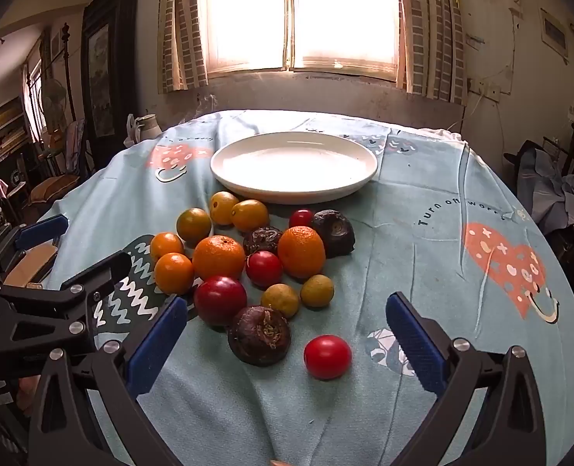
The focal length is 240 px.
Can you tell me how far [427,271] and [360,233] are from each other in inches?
3.30

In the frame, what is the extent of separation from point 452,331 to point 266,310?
0.490ft

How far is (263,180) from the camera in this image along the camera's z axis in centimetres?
34.1

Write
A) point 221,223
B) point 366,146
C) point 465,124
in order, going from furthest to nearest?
point 465,124 > point 366,146 > point 221,223

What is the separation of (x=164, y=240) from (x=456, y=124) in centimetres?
128.5

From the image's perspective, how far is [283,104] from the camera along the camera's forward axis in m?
1.119

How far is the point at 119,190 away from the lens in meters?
0.341

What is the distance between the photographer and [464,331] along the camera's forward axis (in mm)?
141

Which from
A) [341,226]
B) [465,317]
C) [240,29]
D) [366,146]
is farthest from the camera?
[240,29]

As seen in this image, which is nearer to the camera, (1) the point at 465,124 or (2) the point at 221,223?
(2) the point at 221,223

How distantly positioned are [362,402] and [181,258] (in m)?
0.179

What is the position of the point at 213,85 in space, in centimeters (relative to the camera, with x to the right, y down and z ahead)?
(-42.7, -84.4, 113.3)

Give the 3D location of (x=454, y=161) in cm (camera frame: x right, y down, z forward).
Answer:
(34.0, -14.4, 38.1)

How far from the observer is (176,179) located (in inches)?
14.35

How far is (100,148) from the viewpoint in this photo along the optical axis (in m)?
1.350

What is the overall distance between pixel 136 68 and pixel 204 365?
1.884 metres

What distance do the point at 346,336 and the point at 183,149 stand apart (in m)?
0.476

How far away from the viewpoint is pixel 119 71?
39.03 inches

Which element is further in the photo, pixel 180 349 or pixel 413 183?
pixel 413 183

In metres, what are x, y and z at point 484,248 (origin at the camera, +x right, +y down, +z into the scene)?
(0.228, 0.019, 0.205)

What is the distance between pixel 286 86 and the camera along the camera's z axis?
1055mm

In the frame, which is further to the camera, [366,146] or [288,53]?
[288,53]

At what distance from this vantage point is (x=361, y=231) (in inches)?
9.89
